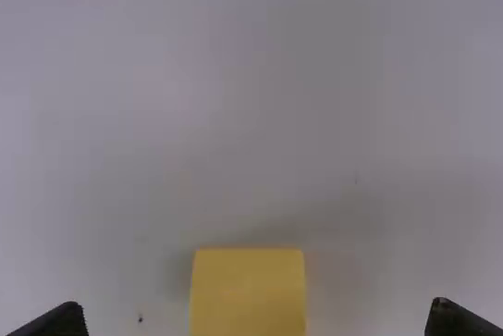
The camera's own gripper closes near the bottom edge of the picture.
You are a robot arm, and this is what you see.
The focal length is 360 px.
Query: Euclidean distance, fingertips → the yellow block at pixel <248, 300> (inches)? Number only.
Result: 0.3
